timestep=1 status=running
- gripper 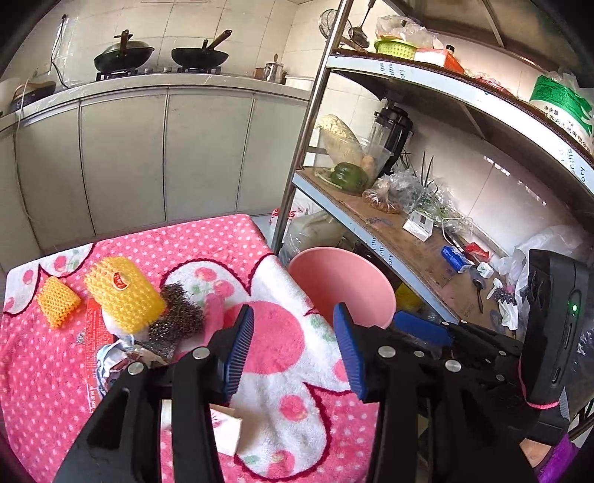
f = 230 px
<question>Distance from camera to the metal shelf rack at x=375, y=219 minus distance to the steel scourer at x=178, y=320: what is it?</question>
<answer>The gap is 12.6 in.</answer>
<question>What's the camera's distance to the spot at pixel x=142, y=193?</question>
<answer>Roughly 33.7 in from the viewpoint.</answer>
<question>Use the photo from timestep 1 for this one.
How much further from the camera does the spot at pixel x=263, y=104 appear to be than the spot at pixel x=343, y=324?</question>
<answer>By about 31.9 in.</answer>
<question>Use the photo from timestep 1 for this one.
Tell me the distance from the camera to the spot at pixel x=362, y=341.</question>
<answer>Estimated at 3.3 in.</answer>
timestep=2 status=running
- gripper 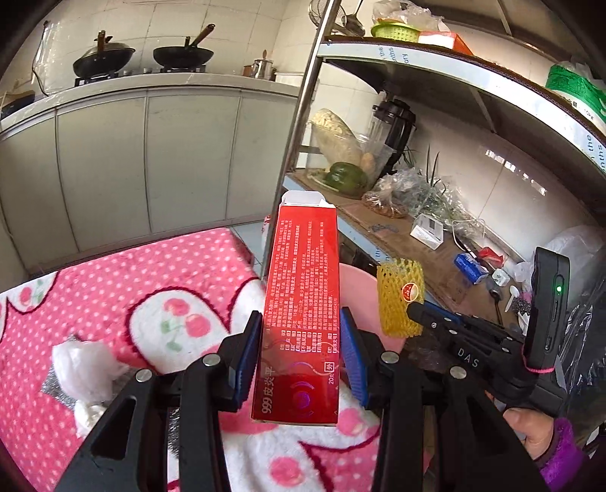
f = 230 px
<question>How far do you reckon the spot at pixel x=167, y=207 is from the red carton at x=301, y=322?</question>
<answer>Close to 40.7 in.</answer>
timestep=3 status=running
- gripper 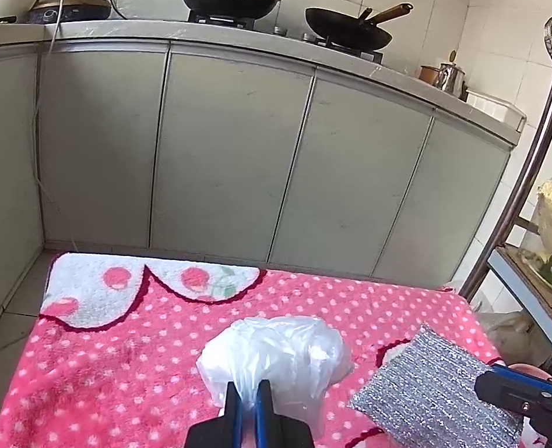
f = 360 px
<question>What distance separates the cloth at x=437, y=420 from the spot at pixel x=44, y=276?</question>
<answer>Just about 44.6 in.</answer>
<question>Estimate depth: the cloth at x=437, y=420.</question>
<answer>The depth is 7.4 in.</answer>
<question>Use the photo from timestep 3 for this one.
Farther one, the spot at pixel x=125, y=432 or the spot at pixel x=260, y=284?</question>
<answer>The spot at pixel x=260, y=284 sits farther back.</answer>
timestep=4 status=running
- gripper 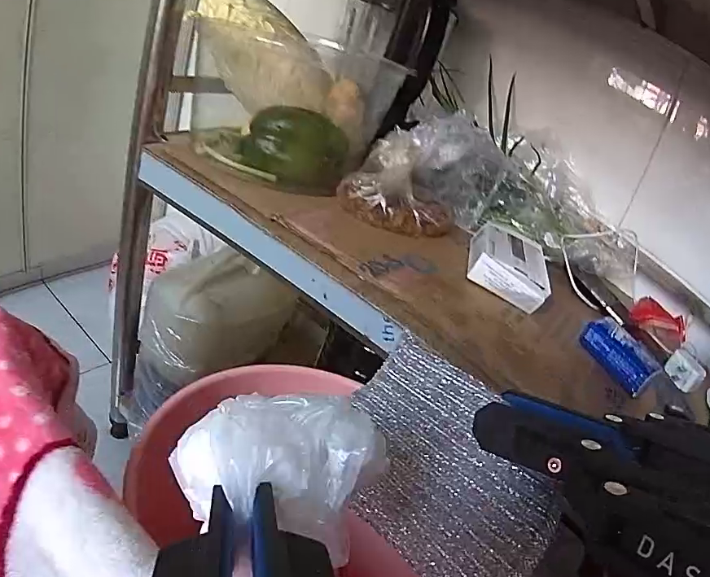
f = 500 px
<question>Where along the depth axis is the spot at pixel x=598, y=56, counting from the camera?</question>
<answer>Its depth is about 22.6 in.</answer>
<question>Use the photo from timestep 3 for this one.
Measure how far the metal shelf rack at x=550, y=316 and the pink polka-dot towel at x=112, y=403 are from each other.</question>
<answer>About 27.3 in, straight-line.</answer>
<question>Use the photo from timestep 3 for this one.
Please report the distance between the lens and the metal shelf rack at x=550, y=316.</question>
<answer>The metal shelf rack at x=550, y=316 sits about 20.0 in away.</answer>
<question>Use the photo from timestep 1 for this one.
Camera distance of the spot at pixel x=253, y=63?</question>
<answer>44.7 in from the camera.</answer>
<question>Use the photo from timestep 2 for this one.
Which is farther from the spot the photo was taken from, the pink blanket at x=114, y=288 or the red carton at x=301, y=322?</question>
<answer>The pink blanket is further.</answer>
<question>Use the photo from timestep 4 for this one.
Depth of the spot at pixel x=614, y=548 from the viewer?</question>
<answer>4.0 in from the camera.</answer>
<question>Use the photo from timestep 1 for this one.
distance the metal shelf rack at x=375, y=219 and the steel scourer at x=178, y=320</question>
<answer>They're about 18.7 in apart.</answer>
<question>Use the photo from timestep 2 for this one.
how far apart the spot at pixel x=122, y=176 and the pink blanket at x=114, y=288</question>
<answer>29.4 in or so.</answer>
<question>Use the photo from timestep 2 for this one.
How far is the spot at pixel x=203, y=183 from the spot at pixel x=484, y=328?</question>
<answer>The distance is about 42.7 in.</answer>
